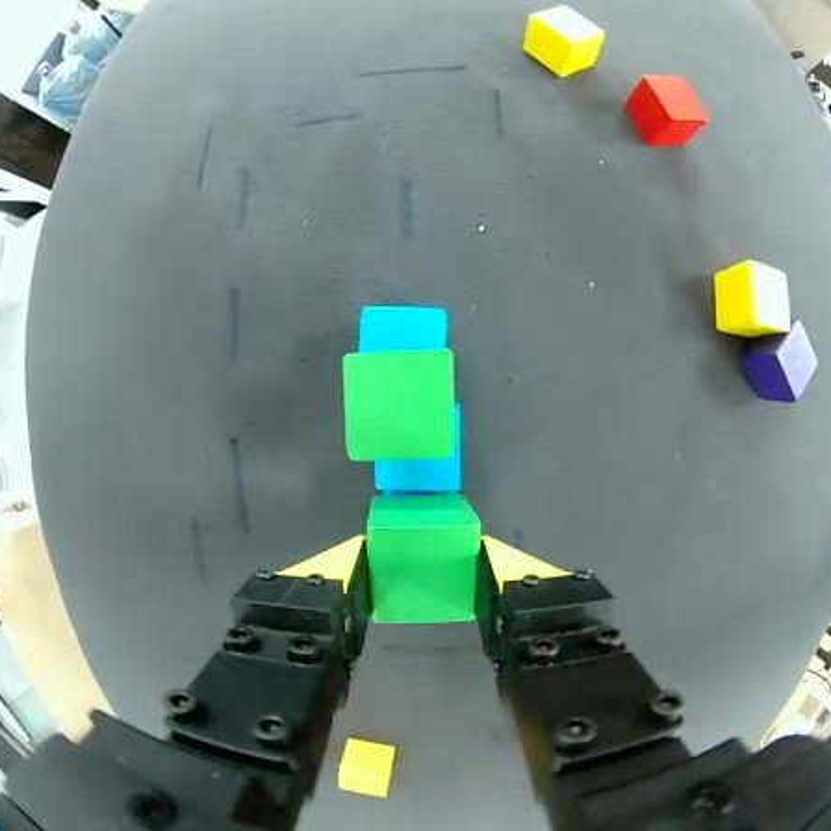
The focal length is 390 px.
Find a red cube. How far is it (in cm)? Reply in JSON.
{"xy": [666, 112], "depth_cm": 12.3}
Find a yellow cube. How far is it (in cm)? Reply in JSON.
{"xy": [752, 306], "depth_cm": 12.4}
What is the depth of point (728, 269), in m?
0.140
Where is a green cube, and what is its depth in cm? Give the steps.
Position in the image: (397, 394)
Endpoints: (397, 351), (401, 458)
Apparent span = sqrt((401 - 397)^2 + (458 - 351)^2) = 107 px
True span ≈ 2.9 cm
Distance = focal length * true span / apparent span = 390 * 2.9 / 107 = 10.6 cm
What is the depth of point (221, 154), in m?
0.168
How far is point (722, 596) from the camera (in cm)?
15.7
